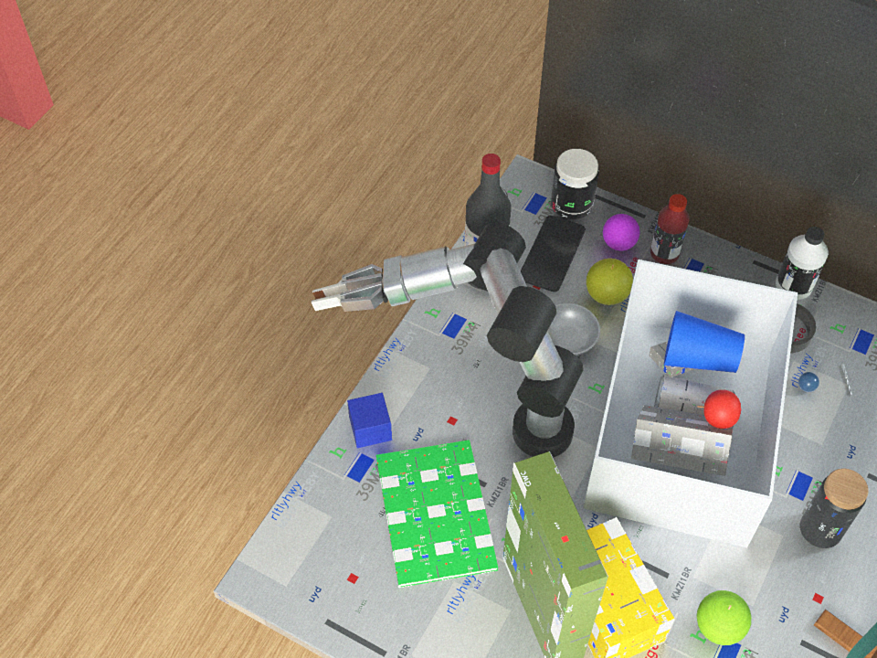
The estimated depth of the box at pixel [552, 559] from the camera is 1.57 m.
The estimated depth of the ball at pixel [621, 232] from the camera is 2.17 m.
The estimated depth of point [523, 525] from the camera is 1.68 m.
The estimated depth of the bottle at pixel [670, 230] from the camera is 2.13 m.
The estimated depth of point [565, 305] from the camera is 2.12 m.
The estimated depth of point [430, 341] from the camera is 2.11 m.
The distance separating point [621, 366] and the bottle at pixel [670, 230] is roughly 0.26 m.
